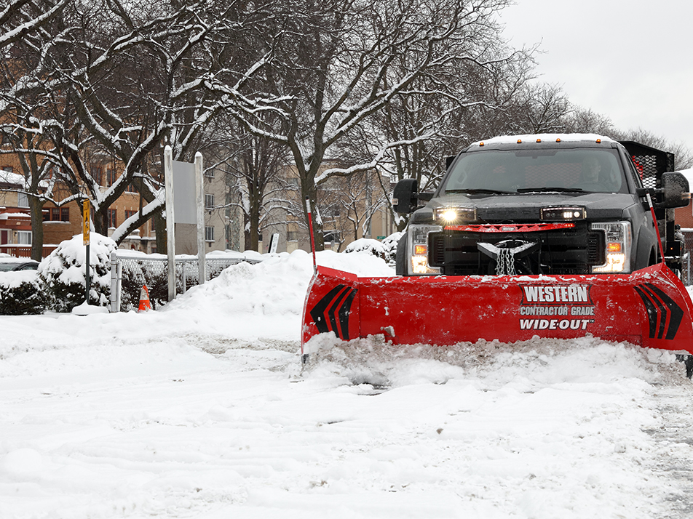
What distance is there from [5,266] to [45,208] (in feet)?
117

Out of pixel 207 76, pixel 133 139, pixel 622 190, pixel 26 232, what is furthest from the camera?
pixel 26 232

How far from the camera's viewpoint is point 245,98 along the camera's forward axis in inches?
829

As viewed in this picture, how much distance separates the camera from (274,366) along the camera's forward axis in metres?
8.01

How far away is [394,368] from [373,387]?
0.97 feet

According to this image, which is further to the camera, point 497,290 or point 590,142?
point 590,142

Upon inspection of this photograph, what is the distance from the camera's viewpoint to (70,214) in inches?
2388

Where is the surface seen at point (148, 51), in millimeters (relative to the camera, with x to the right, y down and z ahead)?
(-5182, -5451, 21808)

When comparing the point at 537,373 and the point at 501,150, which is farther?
the point at 501,150

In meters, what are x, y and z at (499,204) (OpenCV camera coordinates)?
(1.26, -0.45, 6.78)

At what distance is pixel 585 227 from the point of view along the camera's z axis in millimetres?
6527

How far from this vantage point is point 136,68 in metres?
22.5

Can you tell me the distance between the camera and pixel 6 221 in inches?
2250

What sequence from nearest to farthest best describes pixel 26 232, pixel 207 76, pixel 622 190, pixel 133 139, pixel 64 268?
pixel 622 190
pixel 64 268
pixel 207 76
pixel 133 139
pixel 26 232

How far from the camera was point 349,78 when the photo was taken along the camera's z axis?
1139 inches

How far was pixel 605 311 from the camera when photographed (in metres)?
6.21

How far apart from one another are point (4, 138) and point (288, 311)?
552 inches

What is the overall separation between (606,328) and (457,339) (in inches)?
44.9

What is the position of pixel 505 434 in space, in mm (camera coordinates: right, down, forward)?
(877, 965, 4558)

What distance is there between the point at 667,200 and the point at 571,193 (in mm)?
1020

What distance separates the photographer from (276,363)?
8.23 meters

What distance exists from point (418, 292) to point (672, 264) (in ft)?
17.6
